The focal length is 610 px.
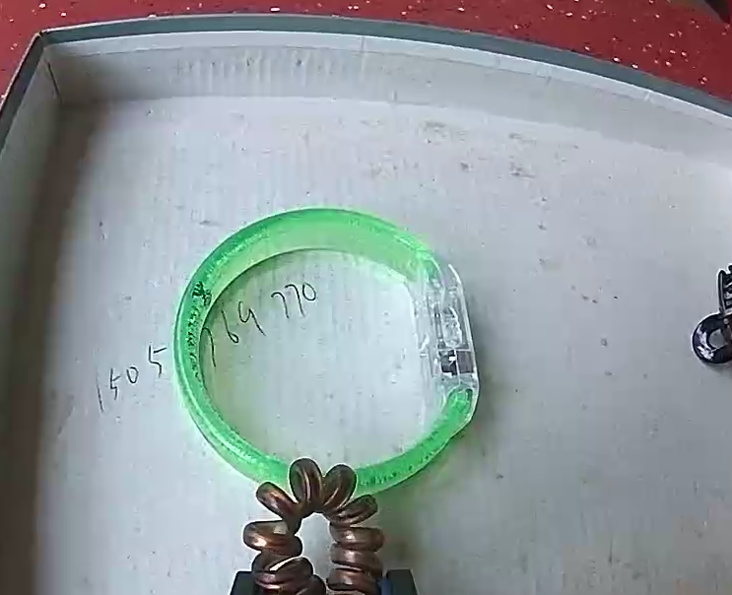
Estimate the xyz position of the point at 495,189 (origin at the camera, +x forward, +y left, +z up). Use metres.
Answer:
(0.199, -0.043, 0.037)

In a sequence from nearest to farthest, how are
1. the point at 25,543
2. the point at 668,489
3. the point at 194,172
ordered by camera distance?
the point at 25,543 < the point at 668,489 < the point at 194,172

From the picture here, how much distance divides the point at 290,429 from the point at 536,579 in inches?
2.88

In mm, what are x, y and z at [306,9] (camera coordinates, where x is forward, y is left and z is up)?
(246, 23, 129)

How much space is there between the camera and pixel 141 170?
0.588 ft

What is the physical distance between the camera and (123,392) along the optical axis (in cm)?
14.2

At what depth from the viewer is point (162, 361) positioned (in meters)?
0.148

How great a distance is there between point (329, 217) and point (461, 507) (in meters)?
0.083

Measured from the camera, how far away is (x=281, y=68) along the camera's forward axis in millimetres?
195

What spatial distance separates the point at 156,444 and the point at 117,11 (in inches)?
7.86

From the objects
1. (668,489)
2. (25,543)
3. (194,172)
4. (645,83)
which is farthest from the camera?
(645,83)

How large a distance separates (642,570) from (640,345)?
0.070 metres

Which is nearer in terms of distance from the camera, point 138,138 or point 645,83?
point 138,138

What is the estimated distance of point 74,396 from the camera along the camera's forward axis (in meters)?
0.139

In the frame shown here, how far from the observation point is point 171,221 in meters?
0.171

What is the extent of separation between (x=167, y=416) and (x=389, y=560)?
0.064m

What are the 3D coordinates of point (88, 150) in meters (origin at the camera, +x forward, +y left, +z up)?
(0.181, 0.088, 0.052)

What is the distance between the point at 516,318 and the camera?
0.570 ft

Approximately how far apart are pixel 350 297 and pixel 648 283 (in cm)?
10.4

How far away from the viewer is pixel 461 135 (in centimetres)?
21.0

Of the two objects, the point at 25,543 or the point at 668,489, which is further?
the point at 668,489

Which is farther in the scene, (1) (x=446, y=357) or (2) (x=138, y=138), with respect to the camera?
(2) (x=138, y=138)

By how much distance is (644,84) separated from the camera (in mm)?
208
